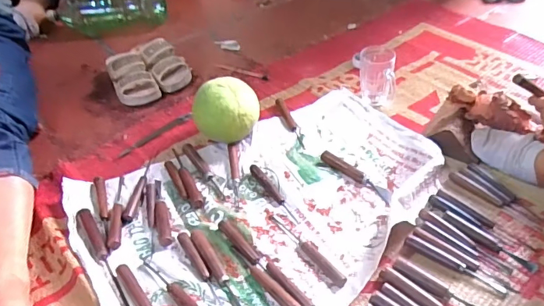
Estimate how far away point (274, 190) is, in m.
0.84
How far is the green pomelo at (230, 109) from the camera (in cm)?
91.6
